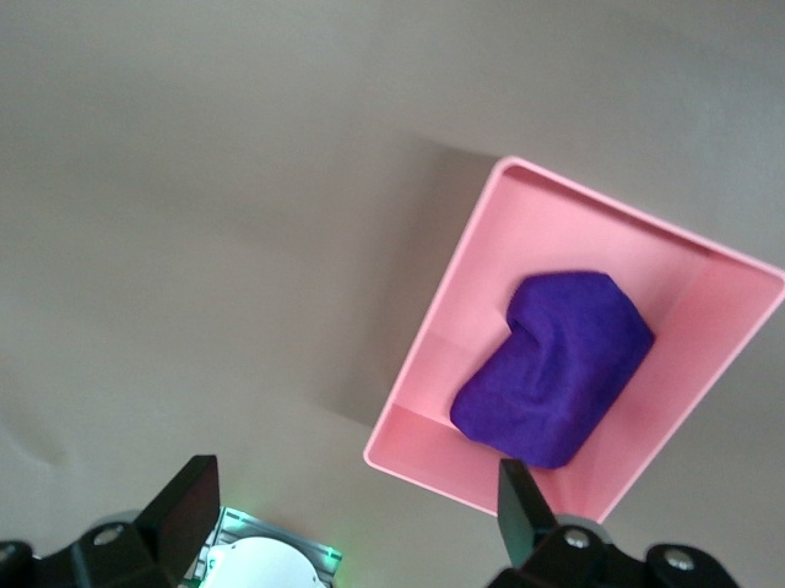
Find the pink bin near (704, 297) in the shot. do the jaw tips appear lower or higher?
lower
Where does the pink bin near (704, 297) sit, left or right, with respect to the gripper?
right
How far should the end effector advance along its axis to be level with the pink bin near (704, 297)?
0.275 m
